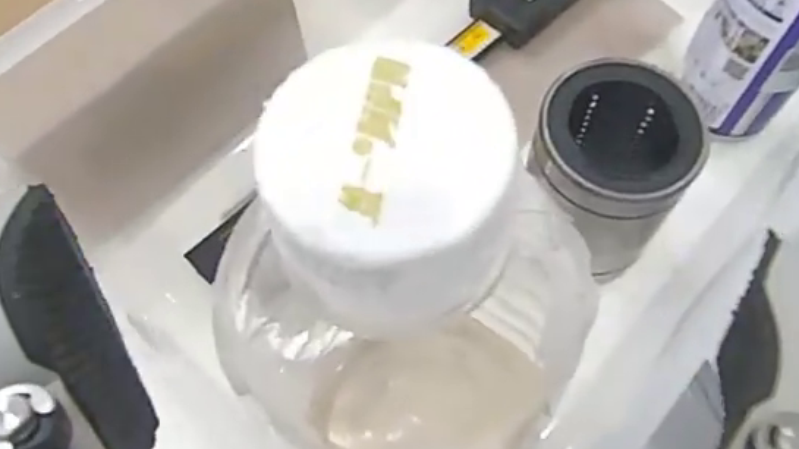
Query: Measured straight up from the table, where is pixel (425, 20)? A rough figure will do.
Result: Its height is 0 millimetres.
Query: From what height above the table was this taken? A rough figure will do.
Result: The camera is at 249 millimetres.
